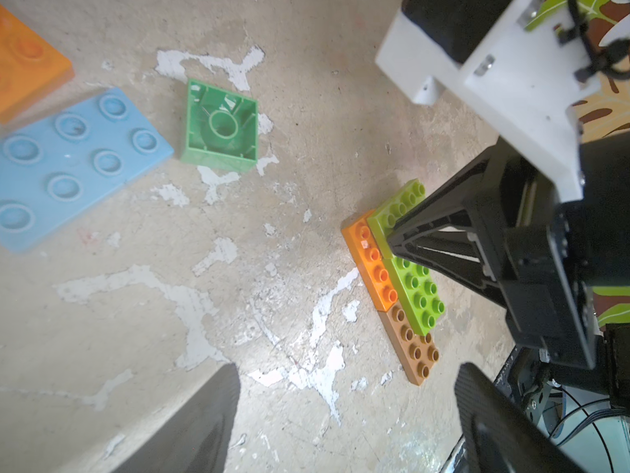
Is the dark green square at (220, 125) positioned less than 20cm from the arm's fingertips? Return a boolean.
True
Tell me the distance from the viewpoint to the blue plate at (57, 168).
10.4cm.
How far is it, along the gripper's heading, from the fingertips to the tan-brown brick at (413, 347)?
8.5cm.
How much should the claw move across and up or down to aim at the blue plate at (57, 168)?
11.0cm left, 5.8cm up.
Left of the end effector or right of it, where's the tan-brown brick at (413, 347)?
Right.
